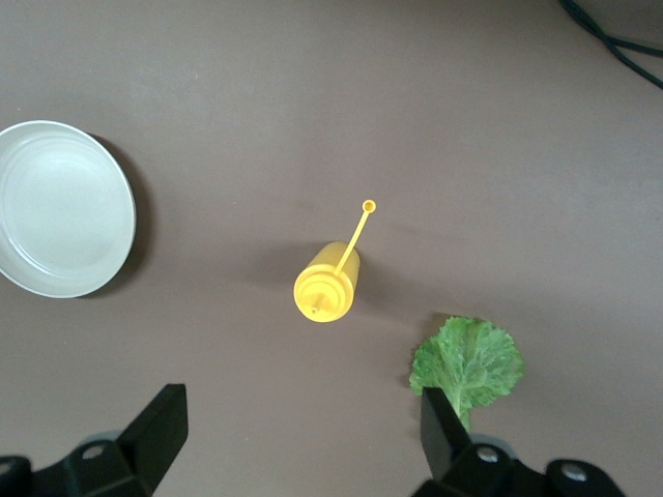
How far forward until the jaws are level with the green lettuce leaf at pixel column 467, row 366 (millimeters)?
263
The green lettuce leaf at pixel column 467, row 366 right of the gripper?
Yes
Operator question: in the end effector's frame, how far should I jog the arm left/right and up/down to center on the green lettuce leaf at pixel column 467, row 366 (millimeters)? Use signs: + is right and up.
(160, -98)
